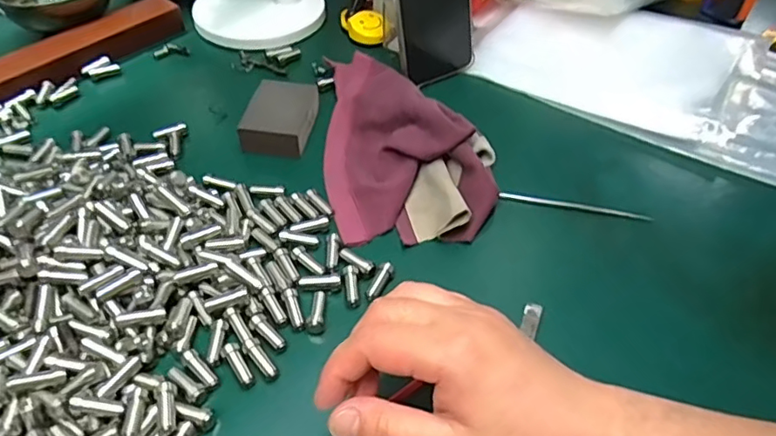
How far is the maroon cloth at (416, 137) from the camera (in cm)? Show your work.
Endpoints: (360, 51), (360, 245)
Real span: about 15.4 cm
Span in pixels = 245 - 51 = 194 px
Focal length: about 570 px
Distance from the camera = focal length * real span / span in pixels = 570 * 15.4 / 194 = 45.2 cm
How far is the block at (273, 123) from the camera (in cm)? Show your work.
Endpoints: (240, 119), (316, 118)
Real span: about 6.2 cm
Span in pixels = sqrt((316 - 240)^2 + (119 - 118)^2) = 76 px
Distance from the camera = focal length * real span / span in pixels = 570 * 6.2 / 76 = 46.5 cm
